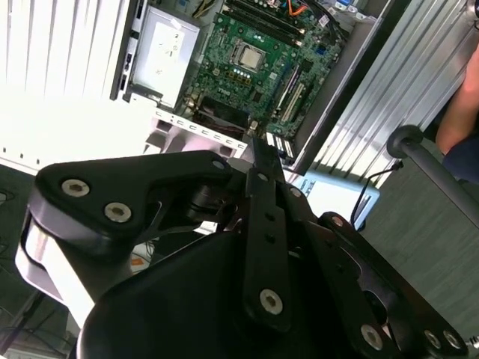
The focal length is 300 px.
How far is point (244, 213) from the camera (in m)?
0.097
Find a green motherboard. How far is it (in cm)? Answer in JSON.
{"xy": [265, 71], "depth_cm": 60.4}
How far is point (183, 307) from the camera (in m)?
0.062
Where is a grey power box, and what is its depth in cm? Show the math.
Pixel: (168, 37)
Opposite edges: (153, 90), (174, 16)
Size in pixels = sqrt((174 - 153)^2 + (90 - 16)^2) = 77 px
Real size: about 11.8 cm
Depth = focal length * real size / size in pixels = 300 * 11.8 / 77 = 46.0 cm
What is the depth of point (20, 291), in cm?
229.8
